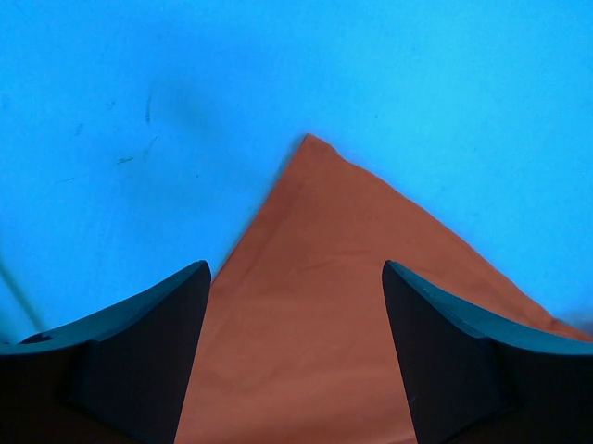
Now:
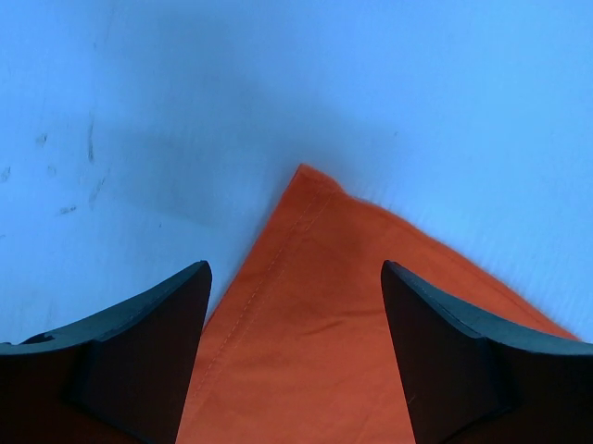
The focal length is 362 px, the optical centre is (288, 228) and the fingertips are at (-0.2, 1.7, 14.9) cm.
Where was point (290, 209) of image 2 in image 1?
[298, 167]
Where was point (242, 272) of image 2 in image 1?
[259, 215]
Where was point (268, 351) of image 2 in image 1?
[275, 282]
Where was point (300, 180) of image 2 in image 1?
[306, 146]
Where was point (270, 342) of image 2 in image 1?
[278, 275]
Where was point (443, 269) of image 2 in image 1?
[414, 220]
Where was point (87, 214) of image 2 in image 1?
[140, 164]
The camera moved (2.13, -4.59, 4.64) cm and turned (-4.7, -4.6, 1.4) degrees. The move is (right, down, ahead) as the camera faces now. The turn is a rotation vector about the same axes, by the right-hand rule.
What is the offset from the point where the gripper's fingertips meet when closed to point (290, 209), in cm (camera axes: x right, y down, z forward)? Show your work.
In image 1: (298, 167)
Lens distortion: small
Without the rotation = (298, 167) rotated by (4.7, 4.6, -1.4) degrees = (326, 135)
Disparity in y = 135 - 209 = -74 px
Pixels from centre = 135 - 228 = -93 px
Depth = (focal length × move down - pixels from centre × move ahead) / disparity = (362 × (-4.59) - (-93) × 4.64) / (-74) = (-1661.58 - (-431.52)) / (-74) = -1230.06 / (-74) = 16.6 cm
Right of the camera = (x - centre x) × depth / focal length = (290 - 288) × 16.6 / 362 = 0.1 cm
Down from the camera = (y - centre y) × depth / focal length = (209 - 228) × 16.6 / 362 = -0.9 cm
From the fingertips = (right, down, depth) - fingertips = (0.1, -0.9, 16.6) - (-0.2, 1.7, 14.9) = (0.3, -2.6, 1.7) cm
If I closed now, would that point be between the fingertips? no
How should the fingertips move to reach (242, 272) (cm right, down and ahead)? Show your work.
In image 1: (259, 215)
Lens distortion: small
Without the rotation = (259, 215) rotated by (4.7, 4.6, -1.4) degrees = (287, 186)
Disparity in y = 186 - 272 = -86 px
Pixels from centre = 186 - 228 = -42 px
Depth = (focal length × move down - pixels from centre × move ahead) / disparity = (362 × (-4.59) - (-42) × 4.64) / (-86) = (-1661.58 - (-194.88)) / (-86) = -1466.7 / (-86) = 17.1 cm
Right of the camera = (x - centre x) × depth / focal length = (242 - 288) × 17.1 / 362 = -2.2 cm
Down from the camera = (y - centre y) × depth / focal length = (272 - 228) × 17.1 / 362 = 2.1 cm
From the fingertips = (right, down, depth) - fingertips = (-2.2, 2.1, 17.1) - (-0.2, 1.7, 14.9) = (-2.0, 0.4, 2.2) cm
If I closed now, would that point be between the fingertips? maybe
